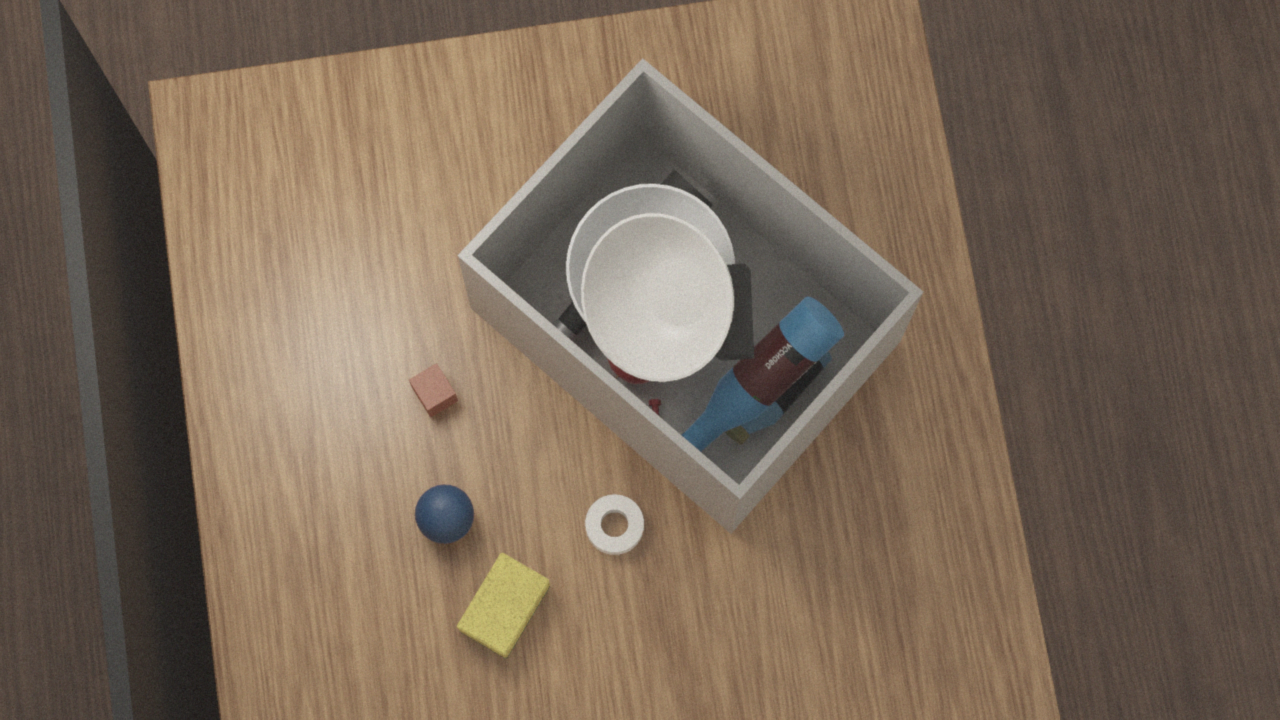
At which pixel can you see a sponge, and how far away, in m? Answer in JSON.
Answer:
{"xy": [503, 605], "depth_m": 2.622}

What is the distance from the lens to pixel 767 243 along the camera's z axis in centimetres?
275.9

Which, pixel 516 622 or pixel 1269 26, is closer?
pixel 516 622

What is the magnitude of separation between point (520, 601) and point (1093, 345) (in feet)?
4.146

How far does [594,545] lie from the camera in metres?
2.668

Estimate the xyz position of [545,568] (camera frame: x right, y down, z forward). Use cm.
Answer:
(-10.7, 23.6, 267.0)

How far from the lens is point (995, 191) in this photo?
141.77 inches

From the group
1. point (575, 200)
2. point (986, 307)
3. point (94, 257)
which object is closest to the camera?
point (94, 257)

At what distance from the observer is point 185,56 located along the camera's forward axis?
3.645 metres

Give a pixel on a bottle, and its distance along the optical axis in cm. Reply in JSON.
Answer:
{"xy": [767, 371], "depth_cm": 258.8}

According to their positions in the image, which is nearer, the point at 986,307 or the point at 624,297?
the point at 624,297

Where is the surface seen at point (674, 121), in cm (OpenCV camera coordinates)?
(3.9, -26.8, 264.5)

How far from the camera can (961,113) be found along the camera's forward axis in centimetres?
363.1

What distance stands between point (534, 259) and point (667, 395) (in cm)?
22.5

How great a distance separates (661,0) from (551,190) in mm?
1127

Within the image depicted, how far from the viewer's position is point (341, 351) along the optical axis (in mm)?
2728

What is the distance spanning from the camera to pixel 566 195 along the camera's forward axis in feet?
8.822

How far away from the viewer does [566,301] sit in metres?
2.741

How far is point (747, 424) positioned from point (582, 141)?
0.373 meters
